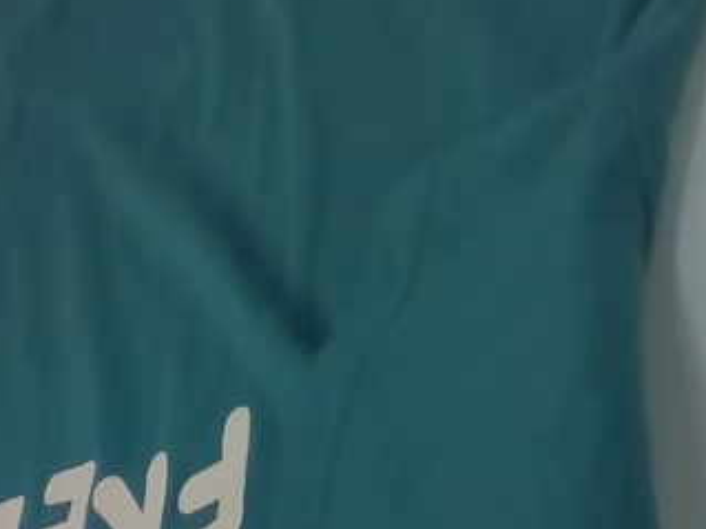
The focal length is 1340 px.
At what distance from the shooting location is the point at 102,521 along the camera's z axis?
40.5 cm

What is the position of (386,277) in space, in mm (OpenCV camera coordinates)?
(9, 4, 367)

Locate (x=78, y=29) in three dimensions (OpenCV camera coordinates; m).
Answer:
(-0.128, -0.109, 0.626)

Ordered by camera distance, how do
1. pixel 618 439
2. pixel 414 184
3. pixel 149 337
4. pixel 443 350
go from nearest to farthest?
pixel 618 439, pixel 443 350, pixel 414 184, pixel 149 337

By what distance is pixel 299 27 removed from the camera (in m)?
0.47

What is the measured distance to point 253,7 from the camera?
19.99 inches

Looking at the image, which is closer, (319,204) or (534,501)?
(534,501)

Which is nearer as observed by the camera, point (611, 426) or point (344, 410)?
point (611, 426)

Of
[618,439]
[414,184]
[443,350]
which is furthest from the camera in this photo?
[414,184]

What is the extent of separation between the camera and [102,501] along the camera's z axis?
1.348 ft

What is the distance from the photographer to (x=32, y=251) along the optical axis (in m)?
0.54

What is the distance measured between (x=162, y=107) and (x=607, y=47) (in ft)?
0.71

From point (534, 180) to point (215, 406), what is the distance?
0.12 m

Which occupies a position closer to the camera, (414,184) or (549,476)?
(549,476)

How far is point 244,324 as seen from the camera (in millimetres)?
400

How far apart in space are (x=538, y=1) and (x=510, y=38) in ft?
0.04

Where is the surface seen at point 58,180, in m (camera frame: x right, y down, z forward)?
(-0.121, -0.035, 0.551)

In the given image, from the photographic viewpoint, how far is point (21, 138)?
0.61 metres

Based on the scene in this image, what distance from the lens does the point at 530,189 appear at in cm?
34.2

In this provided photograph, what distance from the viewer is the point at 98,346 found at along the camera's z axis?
45.9cm

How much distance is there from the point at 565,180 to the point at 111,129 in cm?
25.9

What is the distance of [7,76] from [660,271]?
0.43 metres

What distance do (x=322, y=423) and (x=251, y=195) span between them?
11.2 cm
